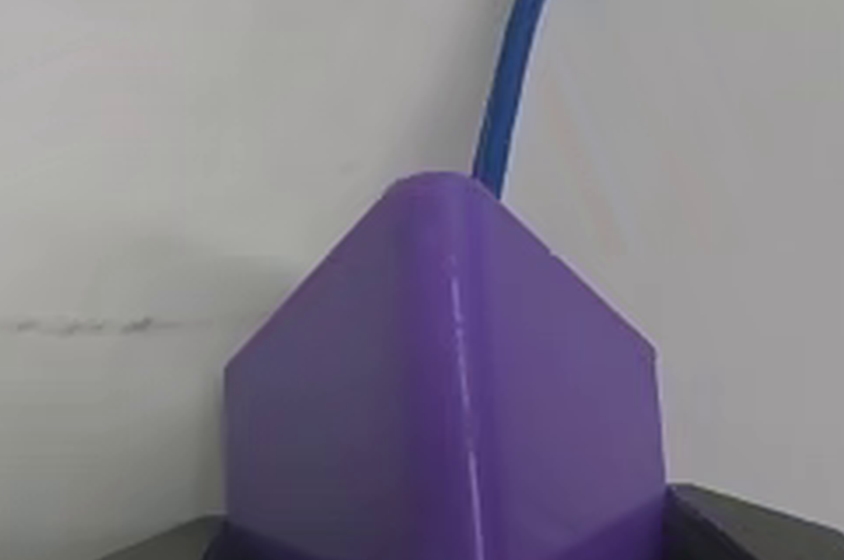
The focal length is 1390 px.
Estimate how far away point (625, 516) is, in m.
0.092
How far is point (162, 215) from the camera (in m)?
0.115
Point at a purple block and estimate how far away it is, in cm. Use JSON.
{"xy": [446, 477], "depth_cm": 7.8}
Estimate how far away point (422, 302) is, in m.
0.083
